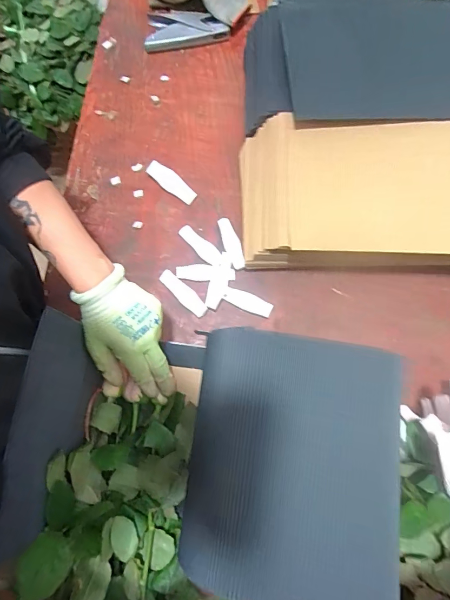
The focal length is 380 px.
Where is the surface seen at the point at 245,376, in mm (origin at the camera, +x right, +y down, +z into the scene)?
(19, 70, 346)

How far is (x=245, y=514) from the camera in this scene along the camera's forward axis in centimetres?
30.9

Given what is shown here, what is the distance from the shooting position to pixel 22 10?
3.638 ft

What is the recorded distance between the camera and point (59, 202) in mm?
418

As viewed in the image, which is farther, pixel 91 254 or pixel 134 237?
pixel 134 237

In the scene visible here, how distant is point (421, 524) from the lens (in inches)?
14.57

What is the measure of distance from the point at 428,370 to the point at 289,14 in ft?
1.979

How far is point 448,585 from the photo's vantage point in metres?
0.393

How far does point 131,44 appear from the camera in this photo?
0.699 metres

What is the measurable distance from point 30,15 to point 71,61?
8.42 inches

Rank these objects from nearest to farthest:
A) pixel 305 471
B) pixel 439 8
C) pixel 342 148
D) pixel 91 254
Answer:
pixel 305 471, pixel 91 254, pixel 342 148, pixel 439 8

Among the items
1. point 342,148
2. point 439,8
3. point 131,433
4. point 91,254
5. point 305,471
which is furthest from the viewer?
point 439,8

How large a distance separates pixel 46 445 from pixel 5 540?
0.261ft

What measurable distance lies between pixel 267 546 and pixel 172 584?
0.686ft

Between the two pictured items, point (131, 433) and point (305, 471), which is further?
point (131, 433)

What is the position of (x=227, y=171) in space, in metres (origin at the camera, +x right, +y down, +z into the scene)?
(0.005, -0.216, 0.630)

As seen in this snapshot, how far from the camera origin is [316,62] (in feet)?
2.219

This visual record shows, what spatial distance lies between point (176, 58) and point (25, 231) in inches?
19.44

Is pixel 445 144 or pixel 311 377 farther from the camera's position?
pixel 445 144

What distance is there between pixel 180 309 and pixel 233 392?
0.260 meters

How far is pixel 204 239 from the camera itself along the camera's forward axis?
608mm

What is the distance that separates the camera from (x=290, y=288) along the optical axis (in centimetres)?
59.0

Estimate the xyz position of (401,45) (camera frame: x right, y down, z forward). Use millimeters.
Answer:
(299, -430, 637)
